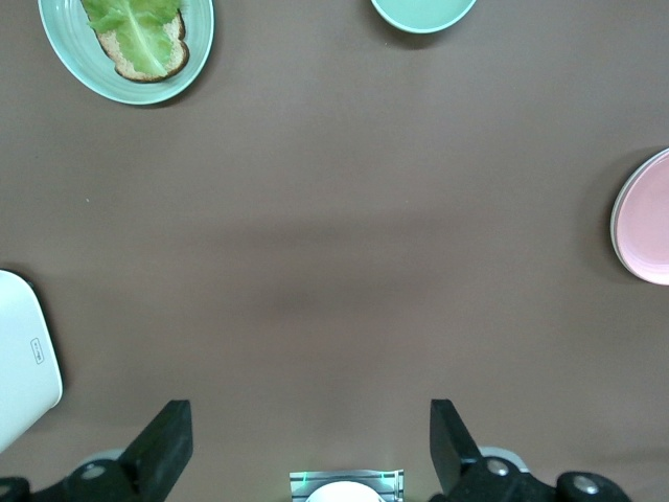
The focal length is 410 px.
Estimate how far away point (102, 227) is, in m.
0.561
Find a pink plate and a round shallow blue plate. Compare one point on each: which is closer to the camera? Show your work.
Pink plate: at (640, 220), depth ≈ 55.8 cm
Round shallow blue plate: at (73, 41), depth ≈ 48.2 cm
Comparison: 48.2 < 55.8
Closer to the camera: round shallow blue plate
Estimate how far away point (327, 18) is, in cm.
49.0
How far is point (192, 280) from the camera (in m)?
0.585
